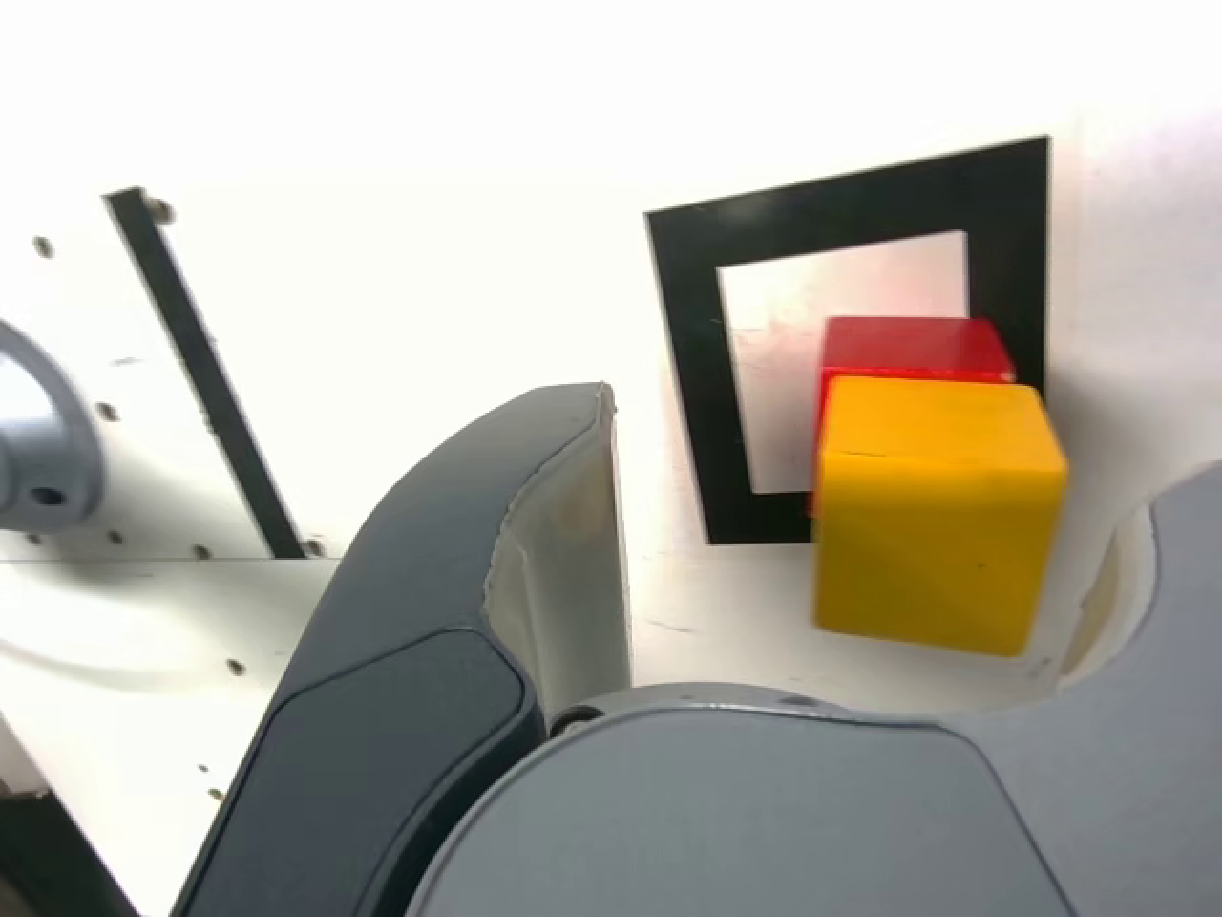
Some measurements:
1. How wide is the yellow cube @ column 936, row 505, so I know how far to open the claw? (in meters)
Probably around 0.039m.
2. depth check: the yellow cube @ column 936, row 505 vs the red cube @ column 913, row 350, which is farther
The red cube is further.
